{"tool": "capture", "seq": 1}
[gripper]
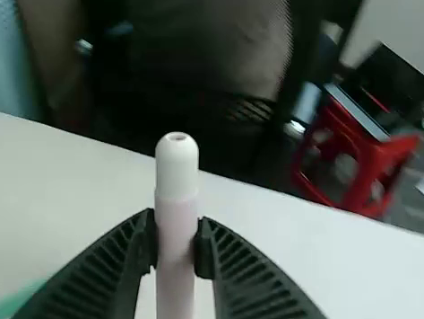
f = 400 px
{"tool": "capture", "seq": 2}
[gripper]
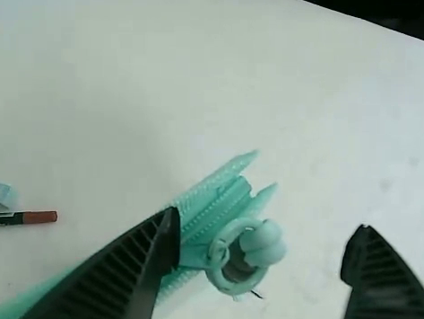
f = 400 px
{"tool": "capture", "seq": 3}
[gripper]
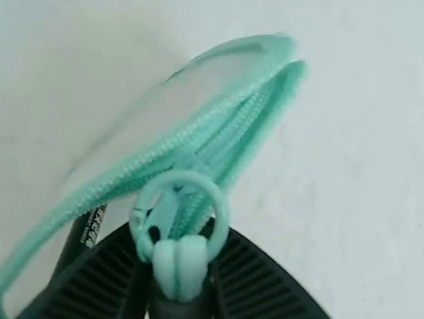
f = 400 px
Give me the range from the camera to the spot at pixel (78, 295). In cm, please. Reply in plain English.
It's about 9.4 centimetres away.
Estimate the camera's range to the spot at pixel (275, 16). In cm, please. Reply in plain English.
Estimated at 31.3 centimetres.
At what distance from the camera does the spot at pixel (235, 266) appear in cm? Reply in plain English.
About 10.7 centimetres from the camera.
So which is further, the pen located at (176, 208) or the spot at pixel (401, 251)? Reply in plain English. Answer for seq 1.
The spot at pixel (401, 251) lies farther out.
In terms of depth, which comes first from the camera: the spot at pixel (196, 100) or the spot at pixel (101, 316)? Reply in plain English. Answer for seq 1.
The spot at pixel (101, 316) is nearer.
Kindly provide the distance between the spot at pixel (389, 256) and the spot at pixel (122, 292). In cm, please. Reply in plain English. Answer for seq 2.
My estimate is 6.9 centimetres.
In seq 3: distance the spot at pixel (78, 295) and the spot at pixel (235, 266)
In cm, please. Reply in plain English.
approx 4.0 centimetres
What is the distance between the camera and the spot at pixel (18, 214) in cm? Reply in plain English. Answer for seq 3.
Around 31.8 centimetres.
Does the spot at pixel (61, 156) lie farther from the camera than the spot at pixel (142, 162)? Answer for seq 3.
yes
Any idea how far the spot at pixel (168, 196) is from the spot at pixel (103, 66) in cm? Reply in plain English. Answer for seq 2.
Around 11.8 centimetres, point to point.
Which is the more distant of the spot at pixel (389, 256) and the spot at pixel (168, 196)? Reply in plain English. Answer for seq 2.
The spot at pixel (168, 196) is farther.
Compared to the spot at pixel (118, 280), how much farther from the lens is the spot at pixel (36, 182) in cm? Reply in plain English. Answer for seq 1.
40.0 centimetres more distance.
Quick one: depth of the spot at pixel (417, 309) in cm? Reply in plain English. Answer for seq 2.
8.9 centimetres from the camera.
